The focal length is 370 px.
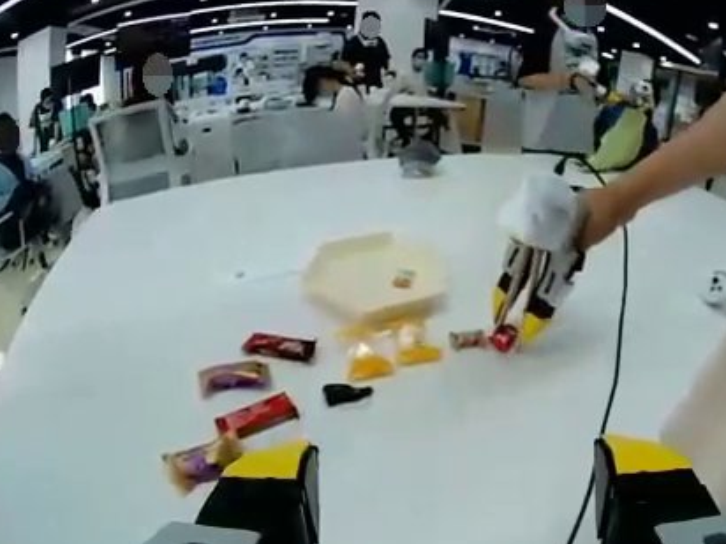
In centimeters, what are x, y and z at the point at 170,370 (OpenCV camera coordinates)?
(-24.5, 11.8, 41.0)

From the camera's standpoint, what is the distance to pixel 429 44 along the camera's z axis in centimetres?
335.5

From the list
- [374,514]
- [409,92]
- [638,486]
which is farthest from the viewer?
[409,92]

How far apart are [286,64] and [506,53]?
3.542 m

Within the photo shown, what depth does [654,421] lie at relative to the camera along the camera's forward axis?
292 mm

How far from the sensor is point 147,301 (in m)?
0.531

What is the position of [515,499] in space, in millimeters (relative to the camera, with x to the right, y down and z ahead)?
(119, 197, 258)

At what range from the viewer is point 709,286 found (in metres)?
0.460

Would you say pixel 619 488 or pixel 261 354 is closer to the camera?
pixel 619 488

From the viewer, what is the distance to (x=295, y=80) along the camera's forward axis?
18.106 ft

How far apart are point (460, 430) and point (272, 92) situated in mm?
6260

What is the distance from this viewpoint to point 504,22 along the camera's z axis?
4704 millimetres

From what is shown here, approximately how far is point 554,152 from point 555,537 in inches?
57.47

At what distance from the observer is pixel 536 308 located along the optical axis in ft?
1.228

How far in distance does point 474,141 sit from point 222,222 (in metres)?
4.351

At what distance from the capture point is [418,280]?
21.67 inches

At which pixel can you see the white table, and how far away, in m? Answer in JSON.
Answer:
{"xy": [140, 277], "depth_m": 0.594}

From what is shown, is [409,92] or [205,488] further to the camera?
[409,92]
